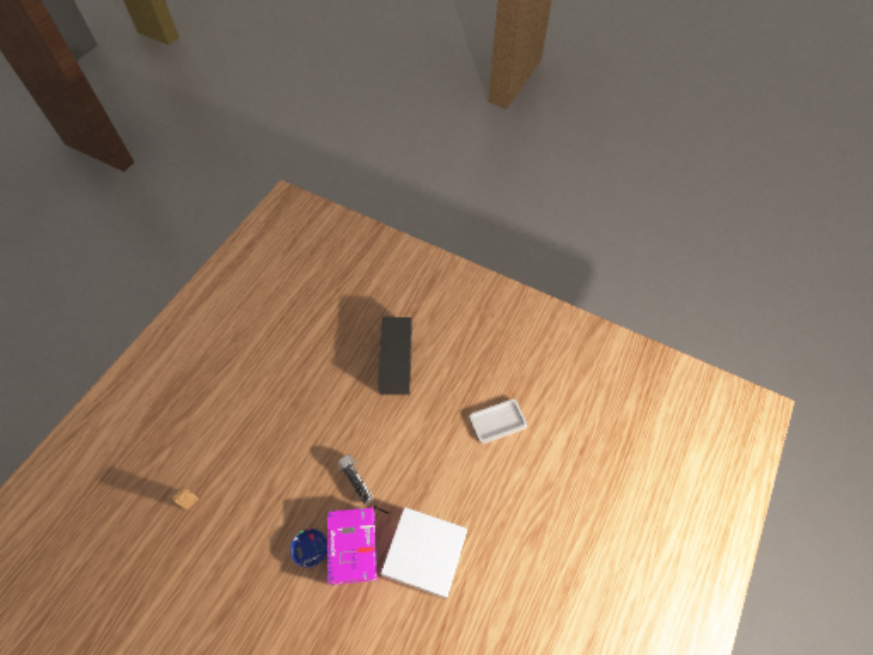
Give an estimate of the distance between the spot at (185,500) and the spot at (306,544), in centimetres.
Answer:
21
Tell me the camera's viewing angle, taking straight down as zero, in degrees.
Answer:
30
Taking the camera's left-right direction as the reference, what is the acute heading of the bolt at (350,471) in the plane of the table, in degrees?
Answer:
56
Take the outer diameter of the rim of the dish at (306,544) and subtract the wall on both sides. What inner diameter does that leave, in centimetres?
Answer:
6
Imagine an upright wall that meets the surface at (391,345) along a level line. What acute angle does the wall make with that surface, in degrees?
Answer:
90
